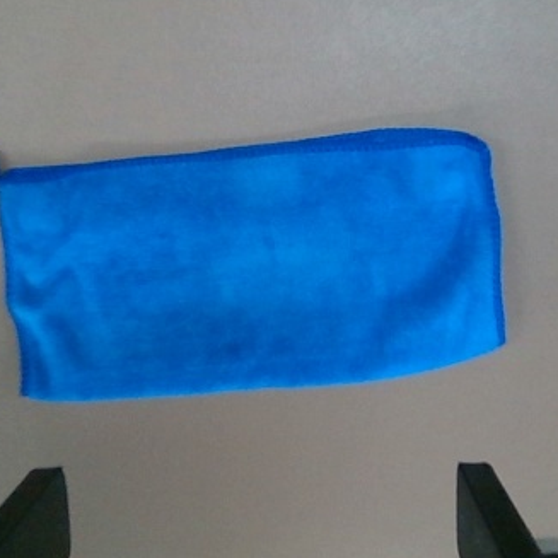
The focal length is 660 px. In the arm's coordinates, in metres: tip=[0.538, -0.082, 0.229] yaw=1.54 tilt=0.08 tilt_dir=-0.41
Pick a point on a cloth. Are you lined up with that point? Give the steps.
Cloth: at (326, 260)
Where the gripper would land: (295, 266)
Error right in the picture ≈ 0.019 m
Error up in the picture ≈ 0.004 m
Picture right, in the arm's axes = (cos(yaw), sin(yaw)) = (cos(1.54), sin(1.54)) = (0.031, 1.000)
Picture up, in the arm's axes = (-sin(yaw), cos(yaw)) = (-1.000, 0.031)
Move = error right · picture right + error up · picture up = 0.019 · (0.031, 1.000) + 0.004 · (-1.000, 0.031) = (-0.003, 0.019) m
New position = tip + move = (0.538, -0.082) + (-0.003, 0.019) = (0.535, -0.063) m
Distance to move = √((-0.003)² + 0.019²) = 0.019 m
Lined up (within 0.02 m)? 0.019 < 0.02, so yes
